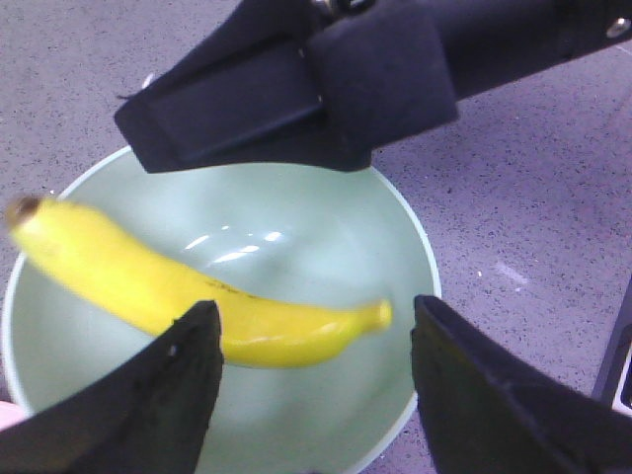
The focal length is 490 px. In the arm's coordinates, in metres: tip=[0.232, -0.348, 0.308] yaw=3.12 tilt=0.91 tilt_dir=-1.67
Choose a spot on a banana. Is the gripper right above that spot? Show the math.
Banana: at (149, 281)
Spot straight below the gripper: (273, 440)
Gap right in the image ≈ -0.065 m
Gap up in the image ≈ 0.063 m
Image right, in the arm's axes = (cos(yaw), sin(yaw)) = (cos(3.12), sin(3.12)) = (-1.000, 0.022)
Image up, in the arm's axes = (-sin(yaw), cos(yaw)) = (-0.022, -1.000)
Move = gap right × image right + gap up × image up = -0.065 × (-1.000, 0.022) + 0.063 × (-0.022, -1.000) = (0.064, -0.064) m
New position = tip + move = (0.232, -0.348) + (0.064, -0.064) = (0.296, -0.412) m
Length of the move = √(0.064² + (-0.064)²) = 0.091 m
Lined up (within 0.02 m)? 0.091 ≥ 0.02, so no
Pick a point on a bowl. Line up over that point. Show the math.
Bowl: at (297, 218)
Spot straight below the gripper: (273, 440)
Gap right in the image ≈ 0.008 m
Gap up in the image ≈ 0.132 m
Image right, in the arm's axes = (cos(yaw), sin(yaw)) = (cos(3.12), sin(3.12)) = (-1.000, 0.022)
Image up, in the arm's axes = (-sin(yaw), cos(yaw)) = (-0.022, -1.000)
Move = gap right × image right + gap up × image up = 0.008 × (-1.000, 0.022) + 0.132 × (-0.022, -1.000) = (-0.011, -0.132) m
New position = tip + move = (0.232, -0.348) + (-0.011, -0.132) = (0.221, -0.480) m
Length of the move = √((-0.011)² + (-0.132)²) = 0.132 m
Lined up before the move (within 0.02 m)? 0.132 ≥ 0.02, so no
